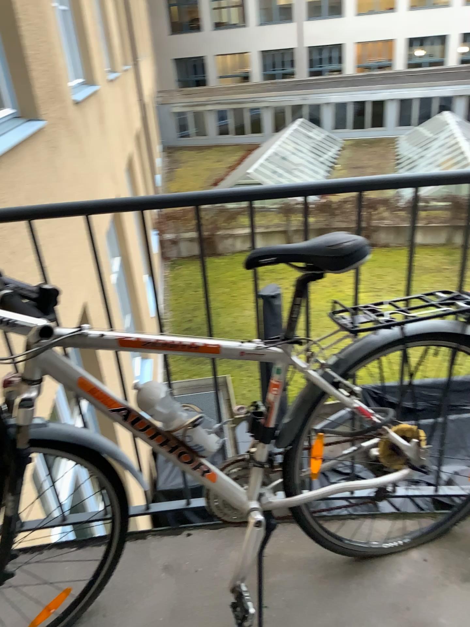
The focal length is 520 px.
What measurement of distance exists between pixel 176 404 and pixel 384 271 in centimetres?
68

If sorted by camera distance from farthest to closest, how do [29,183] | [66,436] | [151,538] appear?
[29,183] → [151,538] → [66,436]

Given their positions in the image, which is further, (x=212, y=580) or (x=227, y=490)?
(x=212, y=580)

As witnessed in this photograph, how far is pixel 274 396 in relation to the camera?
4.07 feet

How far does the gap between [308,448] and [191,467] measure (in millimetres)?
303

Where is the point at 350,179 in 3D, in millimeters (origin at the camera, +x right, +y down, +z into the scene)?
(274, -301, 1224)

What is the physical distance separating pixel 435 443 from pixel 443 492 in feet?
0.71

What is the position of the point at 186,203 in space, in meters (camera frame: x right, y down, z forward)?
(-0.11, -0.25, 1.23)

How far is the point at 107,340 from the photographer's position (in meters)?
1.06

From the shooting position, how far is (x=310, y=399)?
1237mm

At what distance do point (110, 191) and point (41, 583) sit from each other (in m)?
3.83

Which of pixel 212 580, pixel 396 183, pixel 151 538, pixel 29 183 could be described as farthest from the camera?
pixel 29 183

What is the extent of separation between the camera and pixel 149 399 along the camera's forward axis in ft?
3.77

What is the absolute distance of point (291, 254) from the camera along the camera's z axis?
3.65ft

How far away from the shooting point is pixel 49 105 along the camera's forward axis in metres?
3.39

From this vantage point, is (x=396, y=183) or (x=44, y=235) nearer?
(x=396, y=183)

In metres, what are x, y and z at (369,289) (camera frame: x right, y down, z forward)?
(0.36, -0.05, 1.36)

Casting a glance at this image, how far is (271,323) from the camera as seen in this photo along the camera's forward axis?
1.24 m

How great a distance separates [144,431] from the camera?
1173 mm

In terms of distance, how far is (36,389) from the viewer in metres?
1.05

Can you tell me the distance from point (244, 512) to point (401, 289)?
0.70 metres

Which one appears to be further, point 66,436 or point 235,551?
point 235,551

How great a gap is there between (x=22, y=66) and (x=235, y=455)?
119 inches
